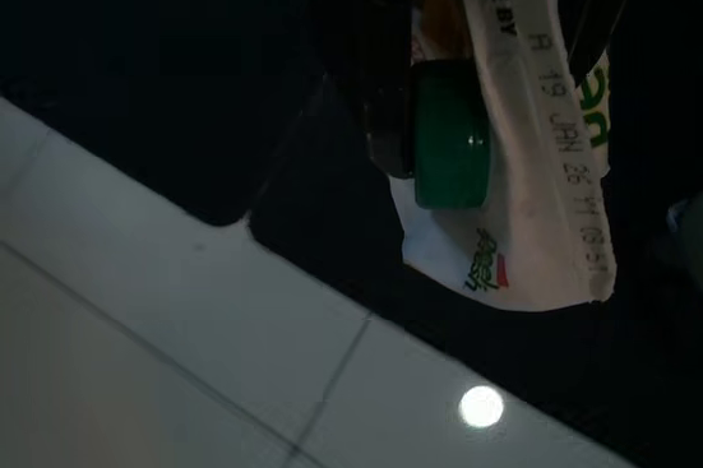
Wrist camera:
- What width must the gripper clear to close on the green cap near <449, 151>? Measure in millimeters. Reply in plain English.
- To fit around the green cap near <449, 151>, the fingers should spread 12 millimeters.
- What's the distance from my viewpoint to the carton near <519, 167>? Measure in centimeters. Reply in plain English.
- Measured from the camera, the carton near <519, 167> is 7.5 centimeters away.
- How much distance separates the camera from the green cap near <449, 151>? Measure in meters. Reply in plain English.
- Relative to the camera, the green cap near <449, 151> sits at a depth of 0.080 meters.
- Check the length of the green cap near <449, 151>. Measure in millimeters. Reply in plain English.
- Judging from the image, the green cap near <449, 151> is about 24 millimeters long.
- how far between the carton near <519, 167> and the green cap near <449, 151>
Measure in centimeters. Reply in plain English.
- The distance from the carton near <519, 167> to the green cap near <449, 151> is 1.1 centimeters.
